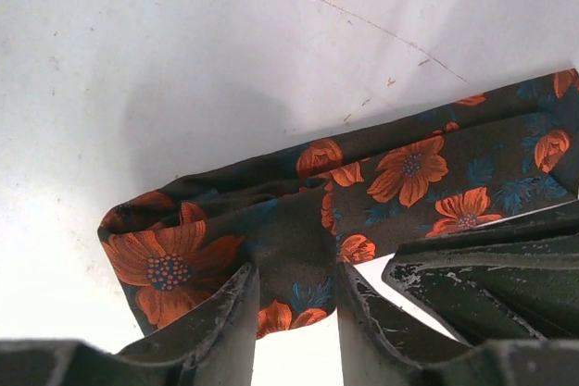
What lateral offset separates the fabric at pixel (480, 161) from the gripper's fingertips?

About 3.7 inches to the right, I think.

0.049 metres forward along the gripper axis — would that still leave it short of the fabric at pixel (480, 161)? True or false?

True.

